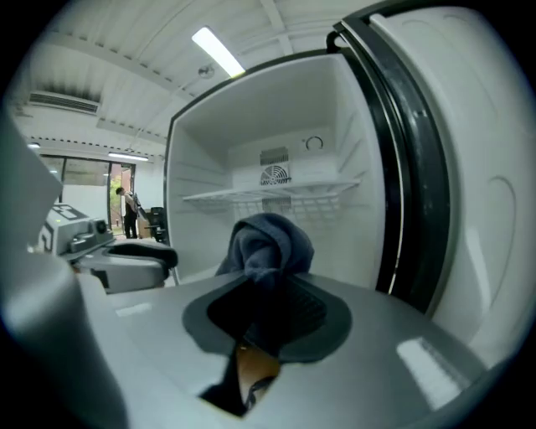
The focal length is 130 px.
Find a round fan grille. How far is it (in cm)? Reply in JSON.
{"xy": [274, 174], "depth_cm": 35.0}
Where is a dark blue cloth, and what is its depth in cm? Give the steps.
Pixel: (269, 246)
Opposite edges: (258, 284), (280, 215)
Size in the image = √((280 − 258)² + (284 − 215)²) = 72 px
Physical size ≈ 5.8 cm
Distance from the camera = focal length × physical size ÷ size in the image = 130 × 5.8 ÷ 72 = 10.5 cm
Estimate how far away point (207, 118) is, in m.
0.246
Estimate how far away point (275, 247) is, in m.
0.099
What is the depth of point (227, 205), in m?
0.419
